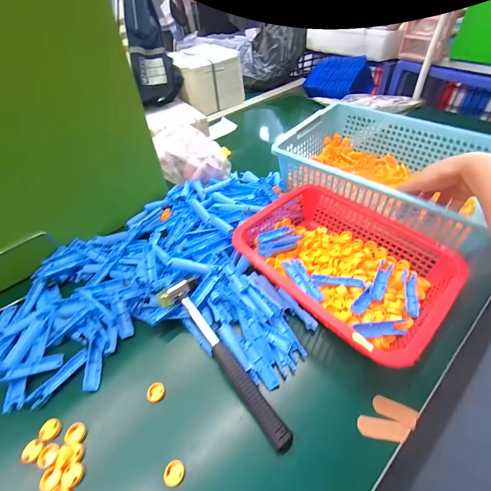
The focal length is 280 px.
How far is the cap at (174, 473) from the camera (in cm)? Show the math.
Opposite edges: (174, 459), (174, 487)
Physical span ≈ 3.0 cm
Span in the image = 487 − 459 = 28 px
Depth = focal length × physical span ÷ span in the image = 280 × 3.0 ÷ 28 = 30.0 cm
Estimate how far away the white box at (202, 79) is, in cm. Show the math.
Opposite edges: (201, 44), (219, 111)
Physical span ≈ 25.3 cm
Span in the image = √((219 − 201)² + (111 − 44)²) = 69 px
Depth = focal length × physical span ÷ span in the image = 280 × 25.3 ÷ 69 = 102.7 cm
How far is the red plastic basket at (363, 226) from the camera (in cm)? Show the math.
Opposite edges: (248, 218), (436, 332)
Physical span ≈ 33.5 cm
Span in the image = √((436 − 248)² + (332 − 218)²) = 220 px
Depth = focal length × physical span ÷ span in the image = 280 × 33.5 ÷ 220 = 42.6 cm
